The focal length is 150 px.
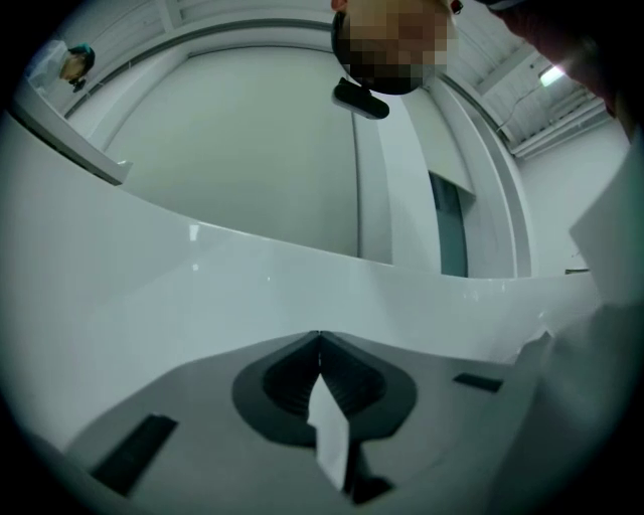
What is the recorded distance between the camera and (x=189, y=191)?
389mm

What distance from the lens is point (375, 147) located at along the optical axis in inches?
18.05

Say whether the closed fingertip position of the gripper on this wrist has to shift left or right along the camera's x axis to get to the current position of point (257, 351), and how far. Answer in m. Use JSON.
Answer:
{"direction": "left", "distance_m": 0.043}

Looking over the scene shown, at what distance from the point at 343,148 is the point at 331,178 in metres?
0.179

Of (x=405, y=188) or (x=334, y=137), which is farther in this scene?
(x=334, y=137)

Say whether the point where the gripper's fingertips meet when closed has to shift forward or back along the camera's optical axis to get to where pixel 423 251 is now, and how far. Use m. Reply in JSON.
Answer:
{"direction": "forward", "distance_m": 0.292}

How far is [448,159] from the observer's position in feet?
2.436

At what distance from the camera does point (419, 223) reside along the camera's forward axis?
412 millimetres

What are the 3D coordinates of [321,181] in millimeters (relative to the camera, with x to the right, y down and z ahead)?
(-6, -276, 526)

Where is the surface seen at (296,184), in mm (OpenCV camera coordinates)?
(-93, -252, 499)

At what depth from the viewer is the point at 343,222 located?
1.752ft

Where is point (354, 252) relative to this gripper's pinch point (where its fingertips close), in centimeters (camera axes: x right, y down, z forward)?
(10.5, -6.5, 42.3)

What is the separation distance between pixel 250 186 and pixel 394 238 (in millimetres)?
480

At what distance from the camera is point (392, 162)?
422 mm

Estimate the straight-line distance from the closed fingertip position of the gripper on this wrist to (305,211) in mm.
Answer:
445

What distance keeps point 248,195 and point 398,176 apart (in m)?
0.489

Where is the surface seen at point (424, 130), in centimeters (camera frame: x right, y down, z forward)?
(67.7, -84.6, 72.8)

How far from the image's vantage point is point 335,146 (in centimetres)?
55.9

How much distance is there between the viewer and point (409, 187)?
42.2 cm

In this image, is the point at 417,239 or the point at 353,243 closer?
the point at 417,239

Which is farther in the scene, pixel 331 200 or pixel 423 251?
pixel 331 200

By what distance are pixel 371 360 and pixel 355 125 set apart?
0.885m

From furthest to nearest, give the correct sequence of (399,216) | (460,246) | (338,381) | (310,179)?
(460,246) → (310,179) → (399,216) → (338,381)

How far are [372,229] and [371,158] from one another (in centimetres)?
27.4

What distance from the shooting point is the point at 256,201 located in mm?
455

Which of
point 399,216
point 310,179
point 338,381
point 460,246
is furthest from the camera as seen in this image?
point 460,246

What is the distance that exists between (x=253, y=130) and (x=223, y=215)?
0.376 metres
